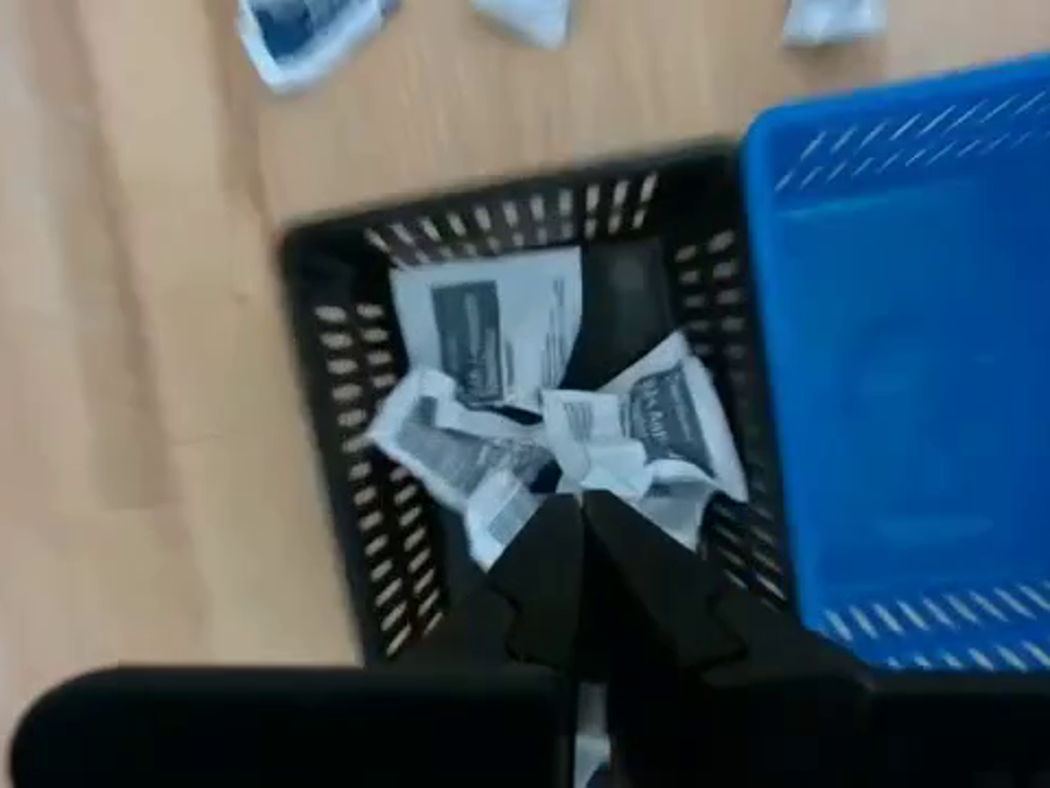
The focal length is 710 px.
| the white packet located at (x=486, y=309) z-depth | 20.7 centimeters. |
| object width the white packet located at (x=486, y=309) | 5.2 centimeters. |
